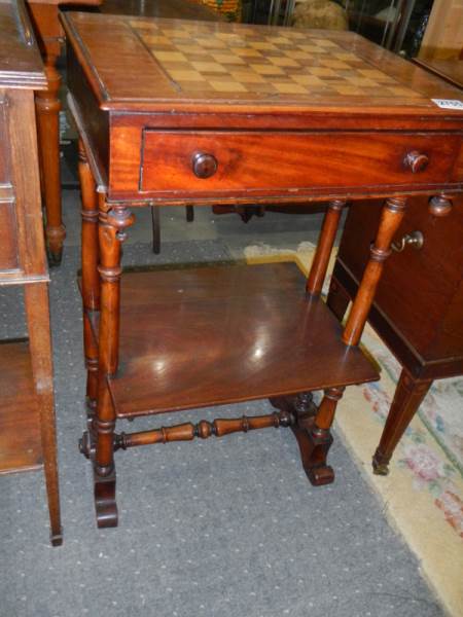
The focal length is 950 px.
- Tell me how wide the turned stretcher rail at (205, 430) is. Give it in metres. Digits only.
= 0.04
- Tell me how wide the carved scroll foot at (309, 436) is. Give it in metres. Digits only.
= 0.06
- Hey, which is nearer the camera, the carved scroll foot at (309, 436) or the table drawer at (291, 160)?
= table drawer
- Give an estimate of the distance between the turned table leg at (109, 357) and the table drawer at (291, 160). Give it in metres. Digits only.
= 0.45
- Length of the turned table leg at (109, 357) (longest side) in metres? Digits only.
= 0.51
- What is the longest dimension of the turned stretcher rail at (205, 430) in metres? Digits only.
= 0.34
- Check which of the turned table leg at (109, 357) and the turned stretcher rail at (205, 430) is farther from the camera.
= turned stretcher rail
